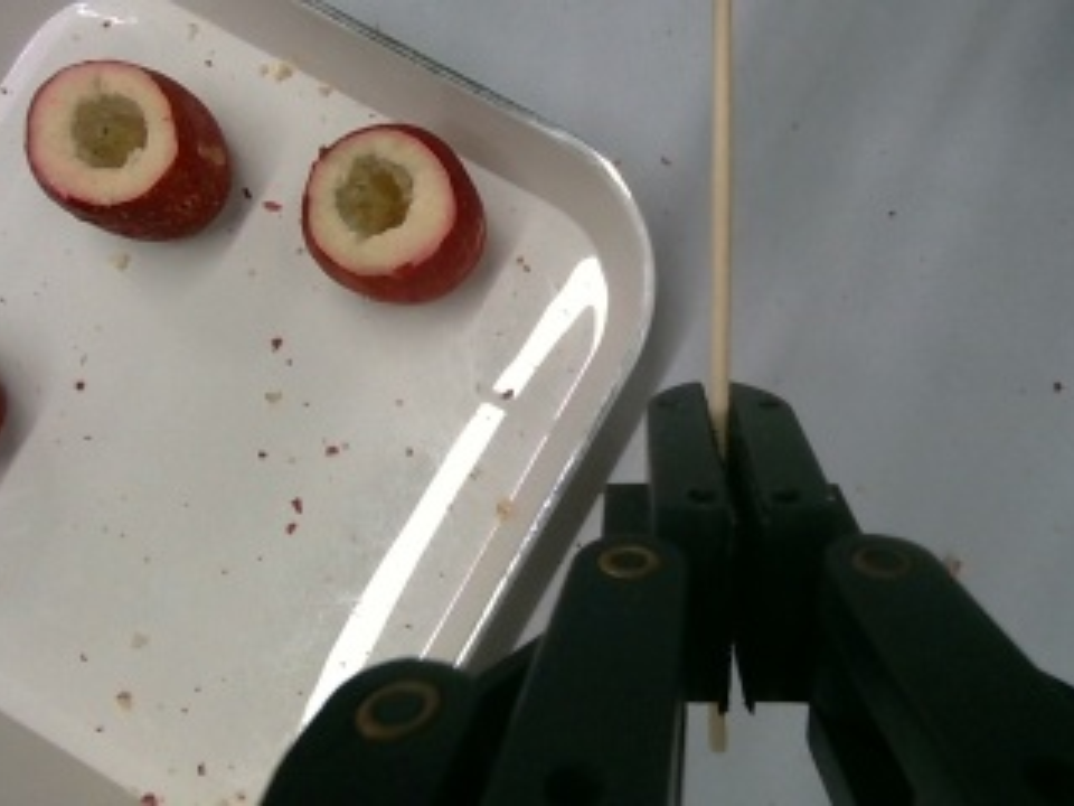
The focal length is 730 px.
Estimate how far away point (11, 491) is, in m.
0.138
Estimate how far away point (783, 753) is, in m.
0.133
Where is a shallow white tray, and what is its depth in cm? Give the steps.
Pixel: (243, 515)
Opposite edges: (37, 730), (405, 51)
Size in the image = √((405 − 37)² + (730 − 51)²) = 772 px
Actual size ≈ 14.2 cm
Depth = focal length × actual size / size in the image = 730 × 14.2 / 772 = 13.4 cm
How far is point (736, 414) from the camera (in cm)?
9.2
